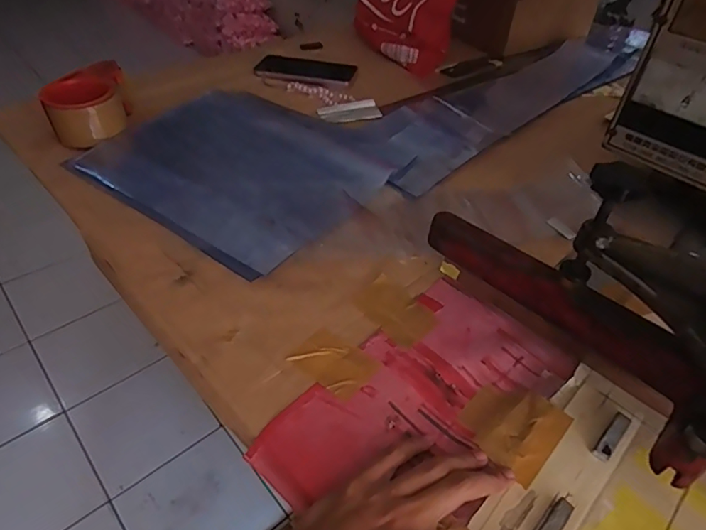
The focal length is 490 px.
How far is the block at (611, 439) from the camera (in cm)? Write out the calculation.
Edge pixels: (625, 415), (598, 458)
Real size across the line of sight ~ 3.7 cm
Apparent size = sqrt((625 - 598)**2 + (458 - 415)**2) = 51 px
Depth = focal length * real size / apparent size = 490 * 3.7 / 51 = 35.5 cm
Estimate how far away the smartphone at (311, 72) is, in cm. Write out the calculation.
Edge pixels: (256, 64), (353, 76)
Real size across the line of sight ~ 16.4 cm
Apparent size = sqrt((353 - 256)**2 + (76 - 64)**2) = 98 px
Depth = focal length * real size / apparent size = 490 * 16.4 / 98 = 82.0 cm
